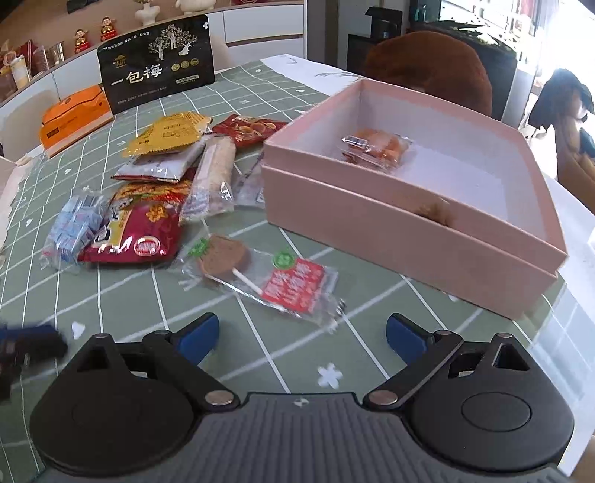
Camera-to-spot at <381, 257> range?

The depth is 0.180 meters.

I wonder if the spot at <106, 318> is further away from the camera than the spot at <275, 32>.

Nope.

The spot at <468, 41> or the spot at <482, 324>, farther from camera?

The spot at <468, 41>, I'd say.

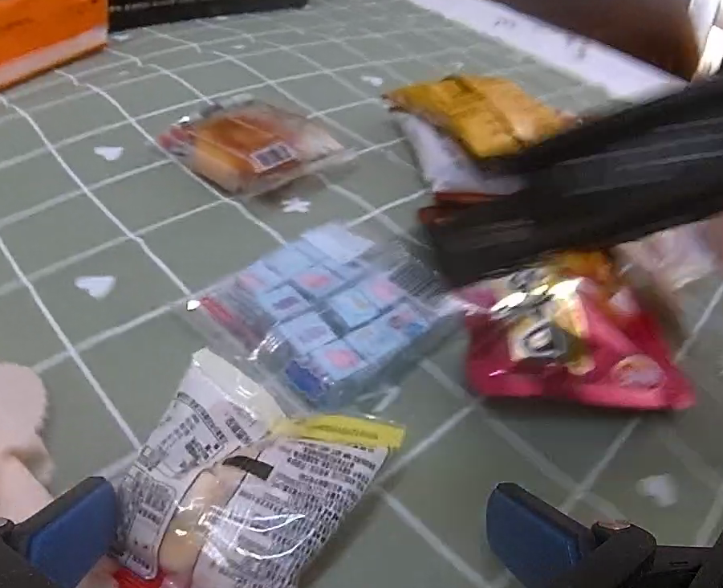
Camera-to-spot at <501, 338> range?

The depth is 0.212 meters.

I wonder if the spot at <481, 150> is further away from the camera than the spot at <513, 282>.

Yep.

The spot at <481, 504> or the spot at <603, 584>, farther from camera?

The spot at <481, 504>, I'd say.

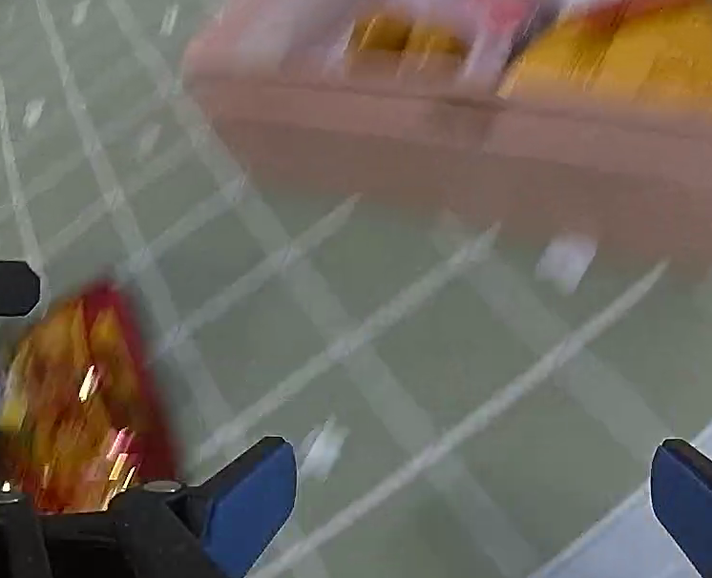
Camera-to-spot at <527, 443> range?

The depth is 0.194 meters.

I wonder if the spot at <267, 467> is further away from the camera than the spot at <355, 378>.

Nope.

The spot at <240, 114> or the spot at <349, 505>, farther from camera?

The spot at <240, 114>, I'd say.

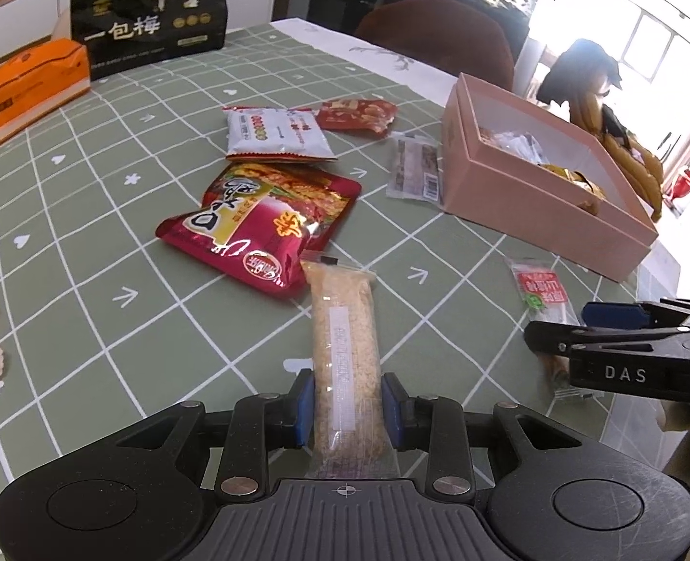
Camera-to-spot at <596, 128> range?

The depth is 1.435 meters.

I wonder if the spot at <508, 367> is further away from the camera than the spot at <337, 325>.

Yep.

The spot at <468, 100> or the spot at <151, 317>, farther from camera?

The spot at <468, 100>, I'd say.

